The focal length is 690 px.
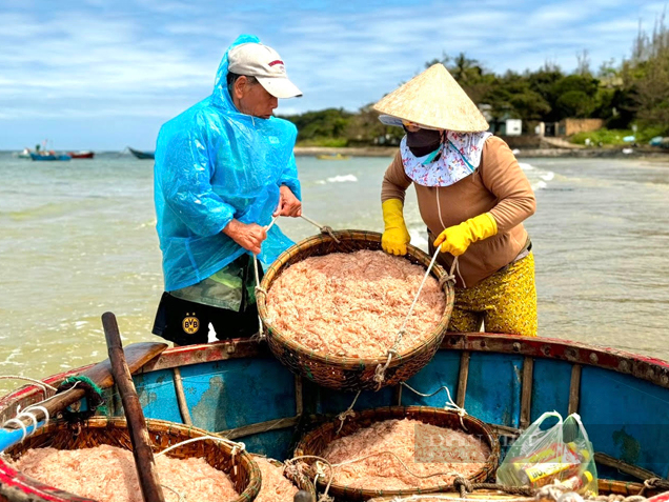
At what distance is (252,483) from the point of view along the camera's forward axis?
2.01 m

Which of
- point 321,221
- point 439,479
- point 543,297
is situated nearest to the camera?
point 439,479

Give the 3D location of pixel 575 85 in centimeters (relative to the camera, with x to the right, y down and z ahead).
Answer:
(2134, -1460, 6125)

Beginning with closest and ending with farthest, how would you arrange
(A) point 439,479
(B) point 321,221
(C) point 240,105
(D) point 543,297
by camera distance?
1. (A) point 439,479
2. (C) point 240,105
3. (D) point 543,297
4. (B) point 321,221

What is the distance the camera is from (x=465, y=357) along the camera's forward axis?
2934 millimetres

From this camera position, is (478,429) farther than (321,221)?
No

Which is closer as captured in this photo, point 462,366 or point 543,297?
point 462,366

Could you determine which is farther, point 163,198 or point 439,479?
point 163,198

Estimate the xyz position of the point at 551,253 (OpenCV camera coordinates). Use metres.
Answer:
(2.96, 0.03, 9.43)

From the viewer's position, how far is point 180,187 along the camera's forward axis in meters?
2.64

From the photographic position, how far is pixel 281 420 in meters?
2.90

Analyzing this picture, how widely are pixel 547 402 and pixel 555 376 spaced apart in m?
0.12

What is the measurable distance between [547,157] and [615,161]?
14326mm

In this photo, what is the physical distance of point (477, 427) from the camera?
275cm

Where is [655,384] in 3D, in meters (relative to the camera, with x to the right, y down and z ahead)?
(1.13, 0.47, 2.43)

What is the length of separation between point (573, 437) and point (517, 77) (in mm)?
69039

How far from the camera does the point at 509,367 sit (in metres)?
2.88

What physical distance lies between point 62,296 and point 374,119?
71057 millimetres

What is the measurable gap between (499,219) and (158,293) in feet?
19.7

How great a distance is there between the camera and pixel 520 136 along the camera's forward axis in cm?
6109

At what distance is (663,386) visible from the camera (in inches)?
94.4

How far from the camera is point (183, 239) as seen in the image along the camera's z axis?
2841mm

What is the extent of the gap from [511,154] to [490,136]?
121 mm
